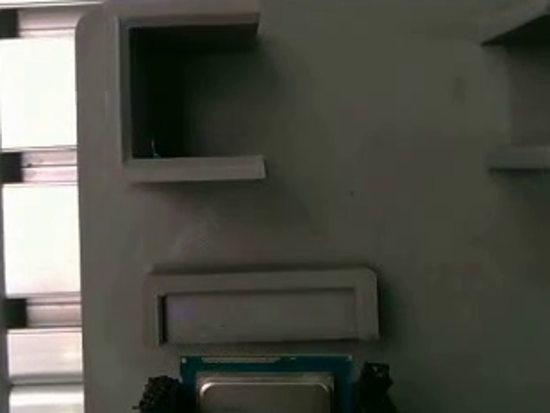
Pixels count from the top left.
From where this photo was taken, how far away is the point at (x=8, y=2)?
about 0.189 meters
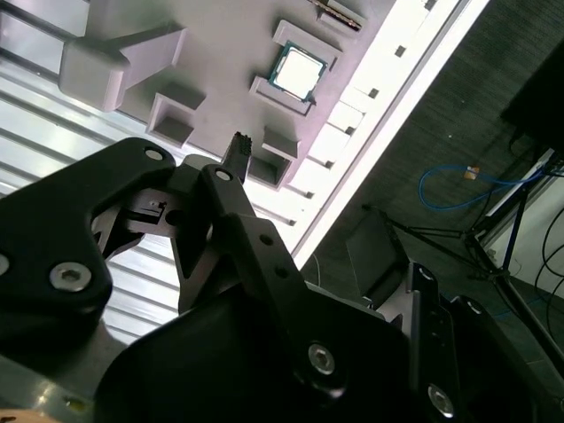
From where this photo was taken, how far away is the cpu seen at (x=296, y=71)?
about 0.289 meters
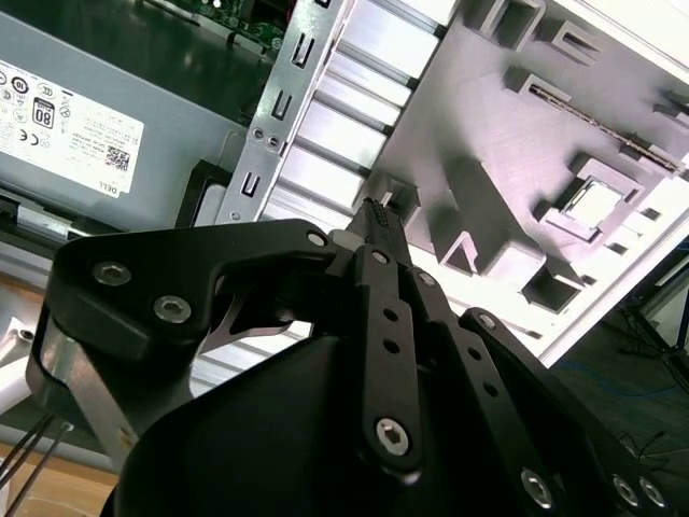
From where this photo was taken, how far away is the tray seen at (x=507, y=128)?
about 0.334 meters
